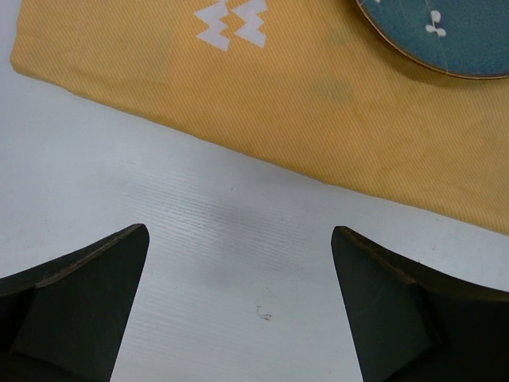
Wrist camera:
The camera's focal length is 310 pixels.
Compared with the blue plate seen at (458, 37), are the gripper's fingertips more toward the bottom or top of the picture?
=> bottom
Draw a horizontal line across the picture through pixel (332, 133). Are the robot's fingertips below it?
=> yes
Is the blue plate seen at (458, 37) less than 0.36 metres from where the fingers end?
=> yes
